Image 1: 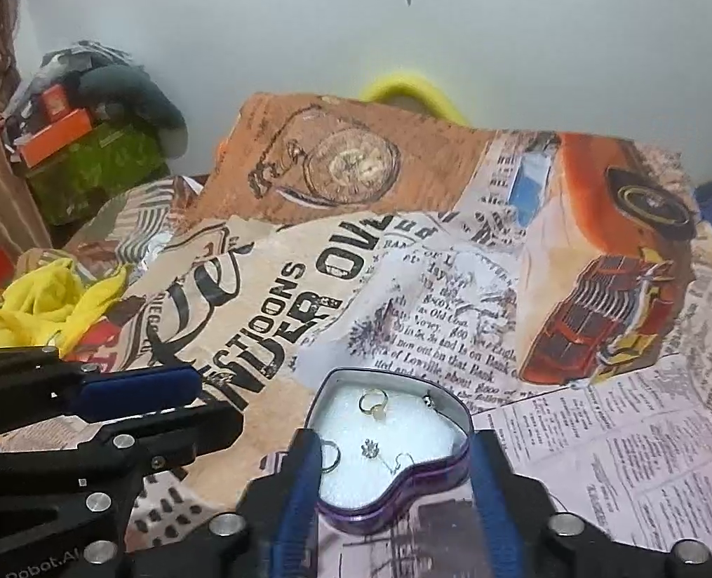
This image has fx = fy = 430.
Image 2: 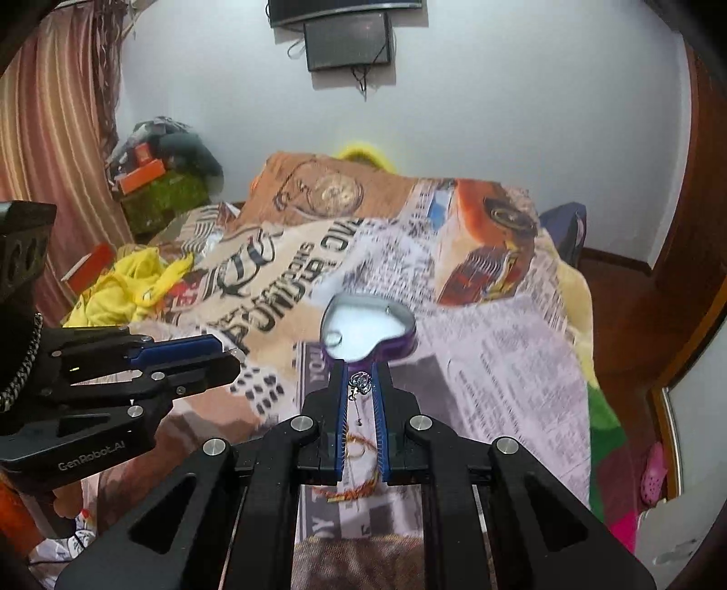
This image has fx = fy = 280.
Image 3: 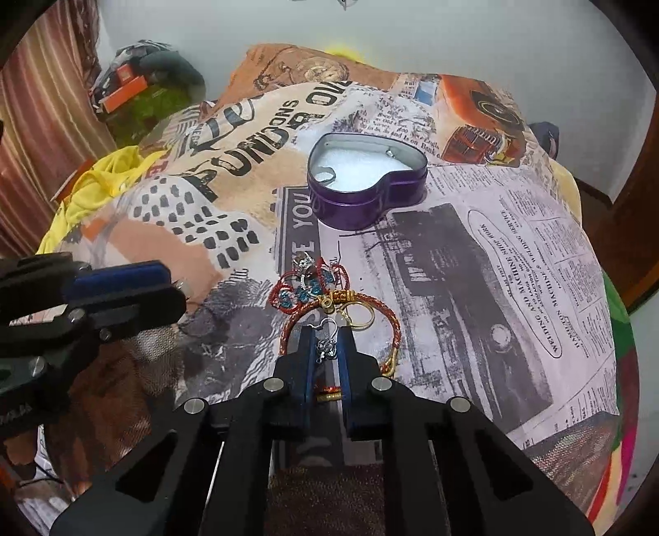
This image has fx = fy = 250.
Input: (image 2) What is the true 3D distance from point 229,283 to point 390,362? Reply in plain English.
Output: ~26.0cm
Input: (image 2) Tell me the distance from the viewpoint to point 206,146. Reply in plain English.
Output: I'd say 139.0cm.
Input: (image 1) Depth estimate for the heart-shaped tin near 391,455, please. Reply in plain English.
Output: It's roughly 22.8cm from the lens.
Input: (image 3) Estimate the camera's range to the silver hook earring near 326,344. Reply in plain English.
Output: Estimated at 12.5cm.
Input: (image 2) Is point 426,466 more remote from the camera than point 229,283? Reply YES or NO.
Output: NO
